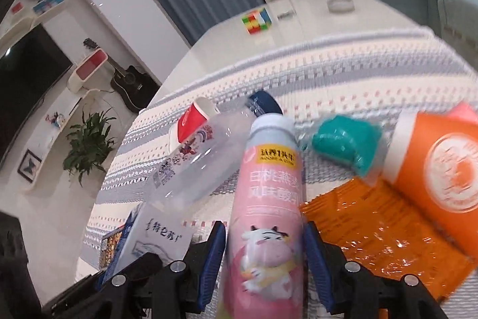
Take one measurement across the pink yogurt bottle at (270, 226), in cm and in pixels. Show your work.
Actual size ≈ 4.3 cm
Endpoints: (230, 220), (302, 231)
Size in the image = √((302 - 230)² + (231 - 220)²) = 73 px
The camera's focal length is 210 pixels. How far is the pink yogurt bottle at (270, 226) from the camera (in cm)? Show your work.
Distance = focal length · actual size / size in the image = 210 · 4.3 / 73 = 12.4 cm
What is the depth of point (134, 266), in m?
0.112
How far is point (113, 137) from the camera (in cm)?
124.0
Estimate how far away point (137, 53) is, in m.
1.366
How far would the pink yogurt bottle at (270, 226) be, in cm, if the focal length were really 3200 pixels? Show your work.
Distance = focal length · actual size / size in the image = 3200 · 4.3 / 73 = 188.5 cm
